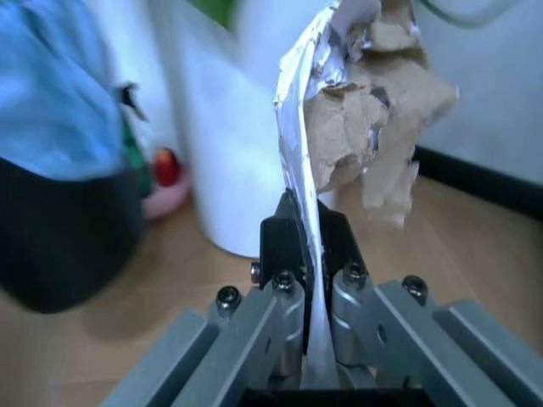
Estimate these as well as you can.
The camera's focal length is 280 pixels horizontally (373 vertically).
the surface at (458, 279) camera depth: 50.9 cm
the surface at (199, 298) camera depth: 51.4 cm
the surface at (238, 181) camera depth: 50.0 cm
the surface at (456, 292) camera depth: 49.0 cm
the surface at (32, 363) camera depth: 44.6 cm
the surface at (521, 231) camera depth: 58.4 cm
